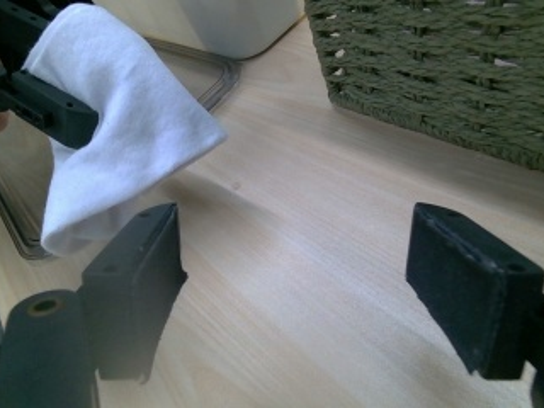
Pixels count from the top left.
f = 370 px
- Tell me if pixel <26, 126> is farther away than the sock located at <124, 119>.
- yes
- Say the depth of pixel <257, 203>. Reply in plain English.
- Its depth is about 20.1 centimetres.
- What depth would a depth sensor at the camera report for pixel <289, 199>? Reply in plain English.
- Estimated at 19.5 centimetres.
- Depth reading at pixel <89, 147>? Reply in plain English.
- Depth: 16.0 centimetres.
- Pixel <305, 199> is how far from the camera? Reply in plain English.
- It's about 19.1 centimetres away.
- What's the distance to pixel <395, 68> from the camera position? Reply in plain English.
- Estimated at 17.2 centimetres.
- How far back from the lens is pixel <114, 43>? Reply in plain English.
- Looks like 15.7 centimetres.
